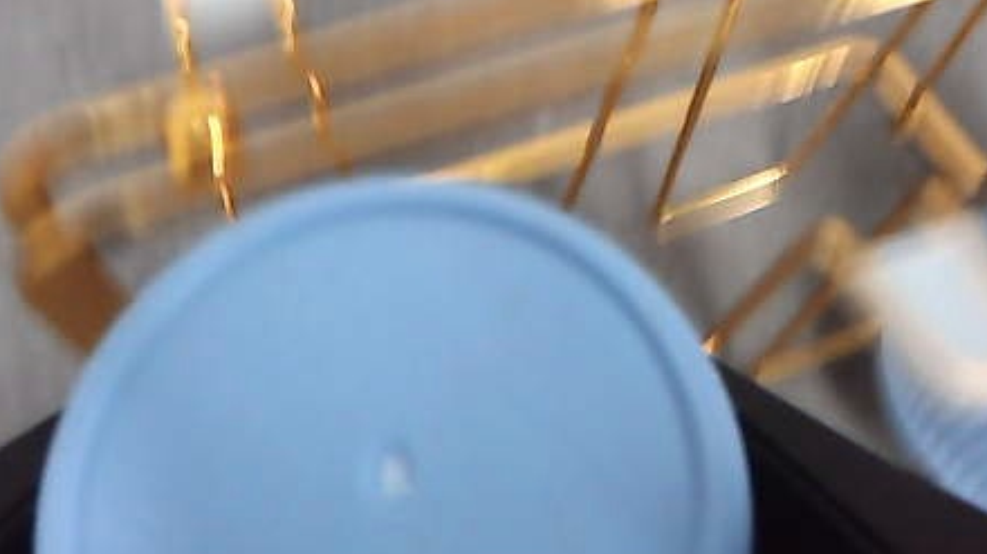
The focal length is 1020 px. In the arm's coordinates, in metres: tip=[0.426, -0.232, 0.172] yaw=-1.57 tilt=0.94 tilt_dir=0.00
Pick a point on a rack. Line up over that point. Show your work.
Rack: pixel (541, 66)
Going straight down, the gripper lands at: (422, 384)
Error right in the picture ≈ 0.039 m
Error up in the picture ≈ 0.169 m
Picture right, in the arm's axes = (cos(yaw), sin(yaw)) = (cos(-1.57), sin(-1.57)) = (0.001, -1.000)
Picture up, in the arm's axes = (-sin(yaw), cos(yaw)) = (1.000, 0.001)
Move = error right · picture right + error up · picture up = 0.039 · (0.001, -1.000) + 0.169 · (1.000, 0.001) = (0.169, -0.039) m
New position = tip + move = (0.426, -0.232) + (0.169, -0.039) = (0.595, -0.271) m
Distance to move = √(0.169² + (-0.039)²) = 0.173 m
Lined up before the move (within 0.02 m)? 0.173 ≥ 0.02, so no
